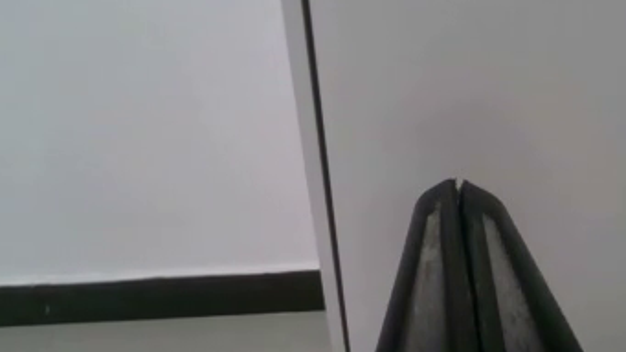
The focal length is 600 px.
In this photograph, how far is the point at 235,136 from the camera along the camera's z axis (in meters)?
0.609

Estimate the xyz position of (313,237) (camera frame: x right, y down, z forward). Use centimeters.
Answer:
(0.1, 7.0, 68.3)

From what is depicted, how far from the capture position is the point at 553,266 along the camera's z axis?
1.115ft

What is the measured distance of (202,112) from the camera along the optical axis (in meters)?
0.594

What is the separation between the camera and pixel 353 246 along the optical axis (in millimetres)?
327

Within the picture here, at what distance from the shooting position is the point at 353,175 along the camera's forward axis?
299mm

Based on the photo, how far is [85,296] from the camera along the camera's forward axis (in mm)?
745

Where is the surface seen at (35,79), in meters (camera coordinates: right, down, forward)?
(-0.242, -0.083, 0.587)

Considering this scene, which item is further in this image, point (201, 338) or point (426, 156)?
point (201, 338)

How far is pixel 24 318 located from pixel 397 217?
2.020 ft

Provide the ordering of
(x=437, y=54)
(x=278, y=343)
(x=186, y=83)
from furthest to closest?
1. (x=278, y=343)
2. (x=186, y=83)
3. (x=437, y=54)

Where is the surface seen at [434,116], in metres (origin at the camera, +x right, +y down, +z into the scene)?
(0.056, -0.028, 0.279)

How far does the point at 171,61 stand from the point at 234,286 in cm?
28.1

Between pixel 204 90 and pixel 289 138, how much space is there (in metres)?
0.088

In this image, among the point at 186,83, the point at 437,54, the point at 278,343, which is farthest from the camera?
the point at 278,343

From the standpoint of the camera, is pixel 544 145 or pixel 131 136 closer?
pixel 544 145

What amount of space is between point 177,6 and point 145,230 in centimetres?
26.3

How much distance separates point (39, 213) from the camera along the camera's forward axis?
685mm

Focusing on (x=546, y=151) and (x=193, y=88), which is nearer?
(x=546, y=151)

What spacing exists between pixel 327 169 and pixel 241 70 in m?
0.292

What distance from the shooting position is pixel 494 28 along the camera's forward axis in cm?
25.3

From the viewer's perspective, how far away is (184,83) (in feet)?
1.893

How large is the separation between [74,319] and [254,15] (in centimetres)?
45.5
